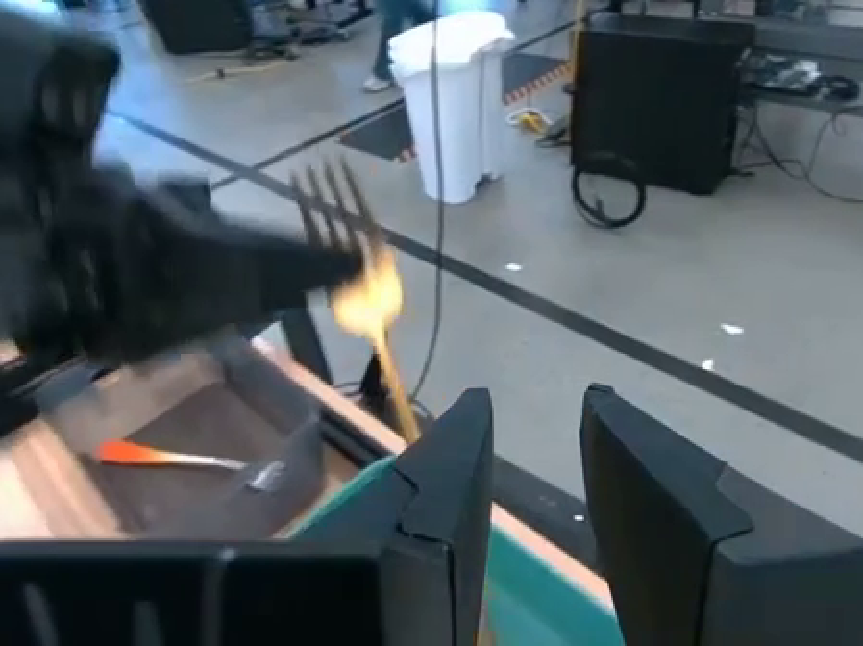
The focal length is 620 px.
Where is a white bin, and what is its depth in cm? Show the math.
Pixel: (473, 31)
Opposite edges: (443, 17), (485, 177)
Size in the image = sqrt((485 - 443)^2 + (177 - 17)^2) = 165 px
Real size ≈ 61.6 cm
Depth = focal length * real size / size in the image = 620 * 61.6 / 165 = 231.5 cm
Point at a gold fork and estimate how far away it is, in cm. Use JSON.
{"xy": [366, 300], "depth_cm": 22.9}
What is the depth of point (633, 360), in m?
1.719
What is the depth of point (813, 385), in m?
1.605
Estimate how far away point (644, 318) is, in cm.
185.0
